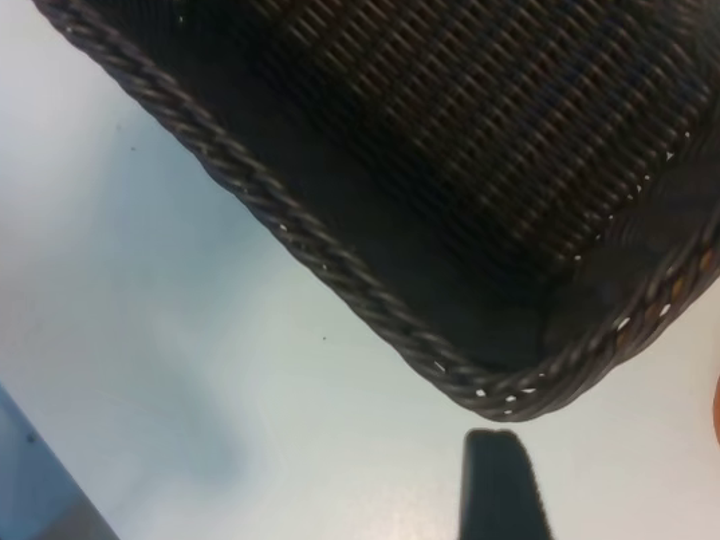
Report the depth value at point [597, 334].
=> Point [597, 334] has a depth from the camera of 7.9in.
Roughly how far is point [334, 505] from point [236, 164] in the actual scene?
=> The estimated distance from point [236, 164] to point [334, 505] is 6.0in.
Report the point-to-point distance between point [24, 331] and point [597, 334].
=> Measured in 3D, the distance from point [24, 331] to point [597, 334] is 10.1in.
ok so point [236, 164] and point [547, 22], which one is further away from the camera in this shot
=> Between point [236, 164] and point [547, 22], the one lying at greater depth is point [547, 22].
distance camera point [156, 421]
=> Point [156, 421] lies at roughly 12.1in from the camera.
